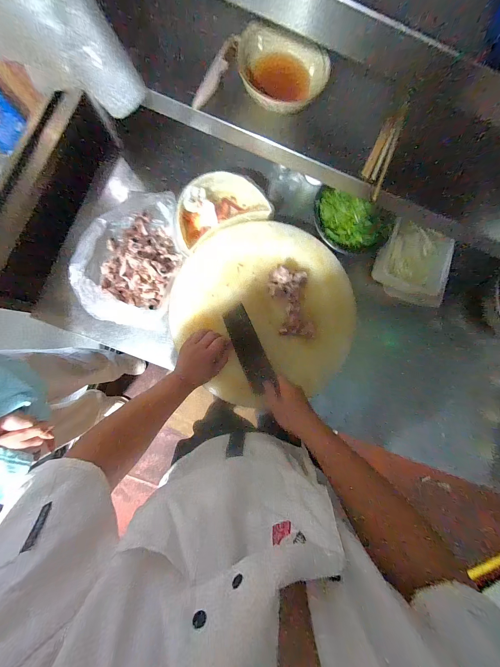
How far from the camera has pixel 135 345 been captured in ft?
2.130

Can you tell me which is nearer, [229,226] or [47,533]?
[47,533]

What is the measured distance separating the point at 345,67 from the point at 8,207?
752mm

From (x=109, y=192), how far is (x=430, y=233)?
864 mm

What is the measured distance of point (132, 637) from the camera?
0.575ft

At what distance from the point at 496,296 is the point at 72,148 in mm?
1115

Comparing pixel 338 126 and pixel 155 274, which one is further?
pixel 155 274

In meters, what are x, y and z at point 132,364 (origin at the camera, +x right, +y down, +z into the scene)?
(-0.632, 0.158, 1.298)

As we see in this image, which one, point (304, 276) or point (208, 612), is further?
point (304, 276)

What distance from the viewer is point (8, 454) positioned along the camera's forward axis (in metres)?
0.493

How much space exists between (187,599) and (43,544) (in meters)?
0.137

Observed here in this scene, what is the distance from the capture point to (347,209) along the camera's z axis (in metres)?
0.657

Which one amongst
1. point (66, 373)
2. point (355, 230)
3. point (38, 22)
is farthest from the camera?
point (66, 373)

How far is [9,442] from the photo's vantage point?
0.494 metres

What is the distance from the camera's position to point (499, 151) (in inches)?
19.75

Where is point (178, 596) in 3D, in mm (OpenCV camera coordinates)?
(-58, 210, 202)

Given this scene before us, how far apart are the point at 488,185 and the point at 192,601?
856mm

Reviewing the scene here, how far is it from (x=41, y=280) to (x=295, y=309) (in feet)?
2.151

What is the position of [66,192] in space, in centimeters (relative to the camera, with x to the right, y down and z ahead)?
(-47.2, -36.5, 60.6)

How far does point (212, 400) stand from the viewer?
0.578 m

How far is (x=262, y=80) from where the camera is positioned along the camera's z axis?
0.447m

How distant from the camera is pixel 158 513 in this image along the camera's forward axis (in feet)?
0.918

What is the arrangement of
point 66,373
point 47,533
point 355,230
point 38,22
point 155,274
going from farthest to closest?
point 66,373, point 355,230, point 155,274, point 38,22, point 47,533
